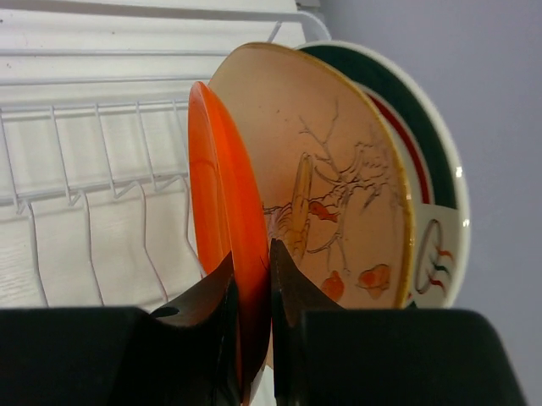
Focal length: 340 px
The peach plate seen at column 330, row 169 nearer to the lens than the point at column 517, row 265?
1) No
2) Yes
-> 2
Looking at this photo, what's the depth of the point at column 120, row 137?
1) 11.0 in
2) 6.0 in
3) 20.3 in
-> 1
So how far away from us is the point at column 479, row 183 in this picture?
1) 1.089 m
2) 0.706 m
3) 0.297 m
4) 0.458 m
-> 3
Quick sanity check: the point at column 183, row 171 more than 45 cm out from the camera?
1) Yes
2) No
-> 2
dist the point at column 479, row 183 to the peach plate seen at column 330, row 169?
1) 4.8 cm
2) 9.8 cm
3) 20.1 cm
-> 3
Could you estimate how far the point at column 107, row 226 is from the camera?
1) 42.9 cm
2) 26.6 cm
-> 2
